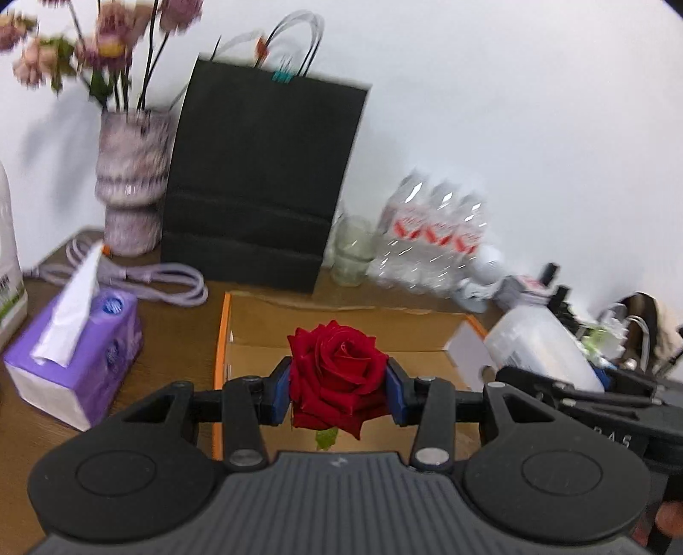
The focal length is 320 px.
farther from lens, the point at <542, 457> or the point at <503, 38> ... the point at <503, 38>
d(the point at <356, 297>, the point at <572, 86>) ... 67.4 centimeters
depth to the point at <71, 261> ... 34.6 centimeters
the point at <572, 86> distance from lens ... 45.5 centimeters
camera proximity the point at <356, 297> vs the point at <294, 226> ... the point at <294, 226>
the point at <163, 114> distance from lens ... 37.3 centimeters
